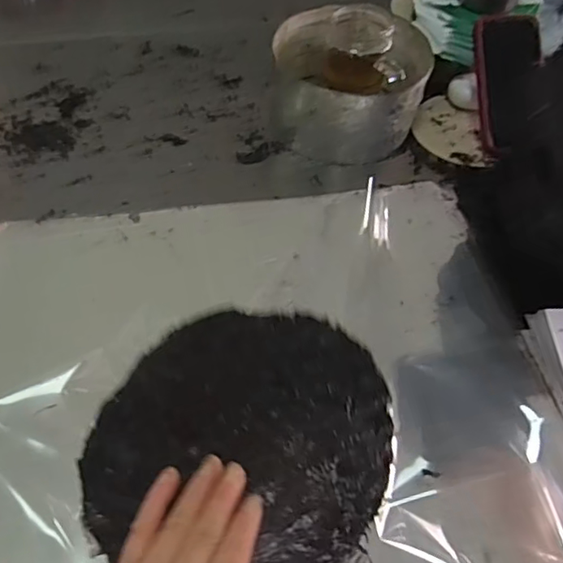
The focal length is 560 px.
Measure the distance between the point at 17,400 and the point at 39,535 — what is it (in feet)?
0.364

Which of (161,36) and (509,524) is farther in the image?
(161,36)

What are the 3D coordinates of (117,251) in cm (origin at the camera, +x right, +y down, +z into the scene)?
(-17.3, -3.1, 57.0)

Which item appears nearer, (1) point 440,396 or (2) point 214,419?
(2) point 214,419

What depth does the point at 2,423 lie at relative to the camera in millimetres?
433

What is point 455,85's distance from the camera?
779 mm

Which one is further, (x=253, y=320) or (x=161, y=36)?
(x=161, y=36)

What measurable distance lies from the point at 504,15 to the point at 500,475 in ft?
1.863

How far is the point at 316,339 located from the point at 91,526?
0.186 metres

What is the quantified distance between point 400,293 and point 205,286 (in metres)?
0.193

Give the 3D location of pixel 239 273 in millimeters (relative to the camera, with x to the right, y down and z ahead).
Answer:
(-44, -7, 563)

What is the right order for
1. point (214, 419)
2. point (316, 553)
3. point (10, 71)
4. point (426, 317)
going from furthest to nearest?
point (10, 71) → point (426, 317) → point (214, 419) → point (316, 553)

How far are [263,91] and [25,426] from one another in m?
0.546

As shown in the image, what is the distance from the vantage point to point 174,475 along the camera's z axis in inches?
12.03

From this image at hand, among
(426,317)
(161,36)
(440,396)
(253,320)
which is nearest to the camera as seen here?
(253,320)

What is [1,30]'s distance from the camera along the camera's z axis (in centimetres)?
85.1

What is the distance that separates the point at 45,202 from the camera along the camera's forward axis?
0.619 m

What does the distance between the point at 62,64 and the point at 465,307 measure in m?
0.632

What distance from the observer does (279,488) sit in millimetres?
304

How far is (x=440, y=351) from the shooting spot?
52.7cm

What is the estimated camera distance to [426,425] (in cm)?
48.9

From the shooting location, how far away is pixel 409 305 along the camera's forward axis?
0.562m

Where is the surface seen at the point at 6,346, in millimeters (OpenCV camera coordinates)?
(-251, 59, 478)
